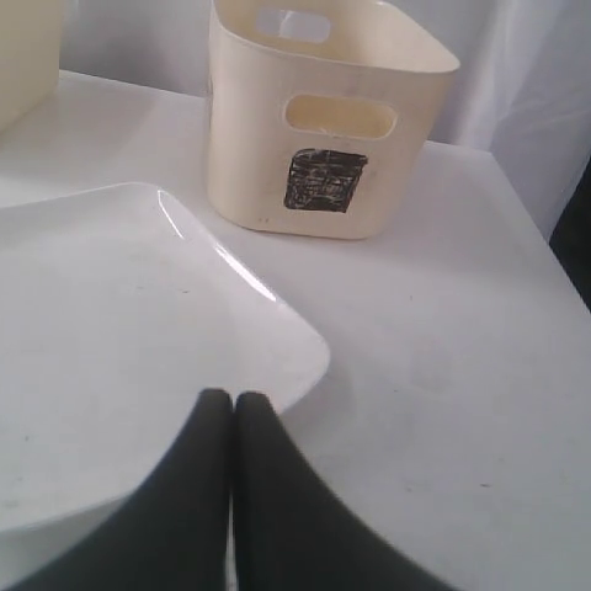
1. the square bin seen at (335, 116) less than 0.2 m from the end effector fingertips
Nope
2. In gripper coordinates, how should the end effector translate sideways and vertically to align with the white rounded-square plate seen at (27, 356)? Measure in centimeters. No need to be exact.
It's 12 cm left and 10 cm down in the gripper's frame.
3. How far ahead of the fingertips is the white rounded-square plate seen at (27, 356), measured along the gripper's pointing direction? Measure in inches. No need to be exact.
8 in along the approach axis.
